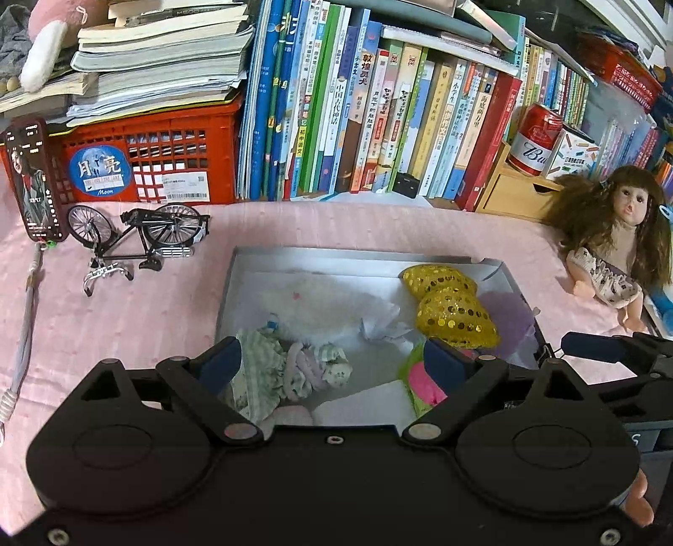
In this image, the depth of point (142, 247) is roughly 30.0 cm.
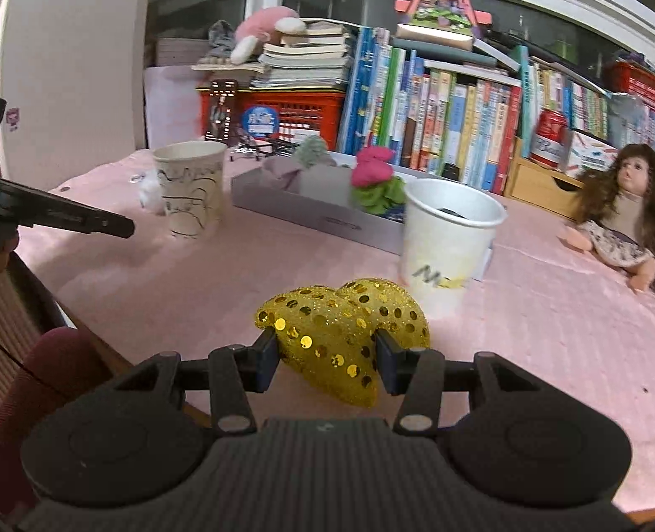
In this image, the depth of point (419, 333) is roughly 15.2 cm.
